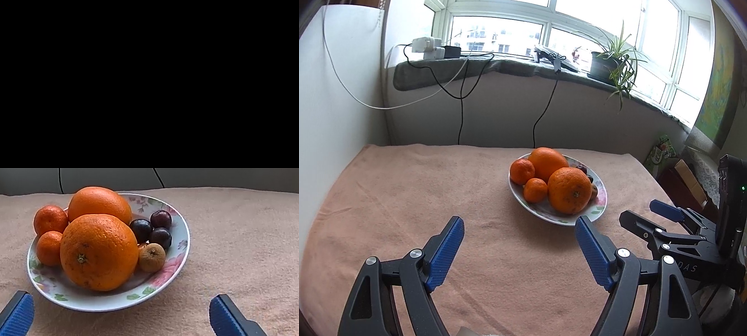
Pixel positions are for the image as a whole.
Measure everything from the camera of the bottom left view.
- gripper aperture needed for the small brown fruit at (151, 257)? Use mm. A rough figure will do.
- about 26 mm
- Distance of the small brown fruit at (151, 257) relative to the floral plate at (172, 270)? Use mm. A rough figure will do.
- about 22 mm
- From this vantage point, how far off is the floral plate at (172, 270)? Use mm. A rough figure will do.
- about 208 mm
